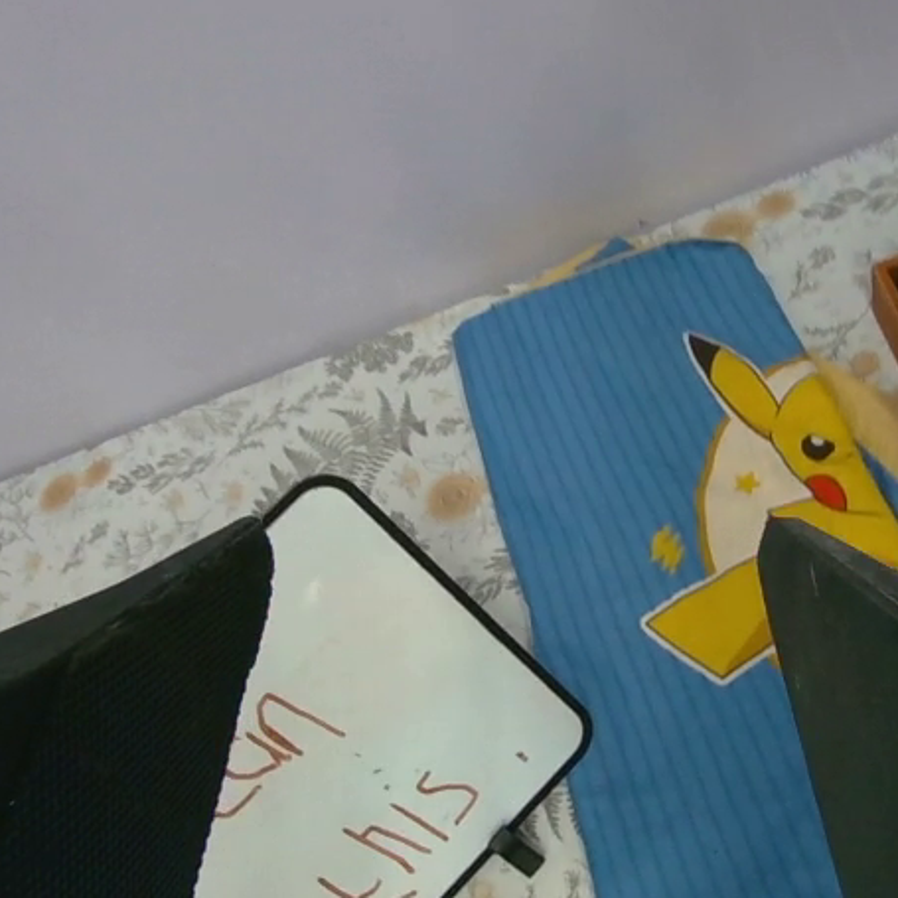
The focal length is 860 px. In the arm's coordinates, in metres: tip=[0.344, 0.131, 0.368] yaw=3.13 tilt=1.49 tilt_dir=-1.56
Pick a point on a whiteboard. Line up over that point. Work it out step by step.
Whiteboard: pixel (413, 731)
Going straight down, the gripper lands at: (754, 854)
Offset right in the picture ~ -0.147 m
Offset up in the picture ~ 0.051 m
Picture right, in the arm's axes = (cos(yaw), sin(yaw)) = (cos(3.13), sin(3.13)) = (-1.000, 0.012)
Picture up, in the arm's axes = (-sin(yaw), cos(yaw)) = (-0.012, -1.000)
Move = offset right * picture right + offset up * picture up = -0.147 * (-1.000, 0.012) + 0.051 * (-0.012, -1.000) = (0.146, -0.053) m
Goal = tip + move = (0.344, 0.131) + (0.146, -0.053) = (0.490, 0.078) m
Length of the move = sqrt(0.146**2 + (-0.053)**2) = 0.155 m
Lined up already (within 0.02 m)? 0.155 >= 0.02, so no
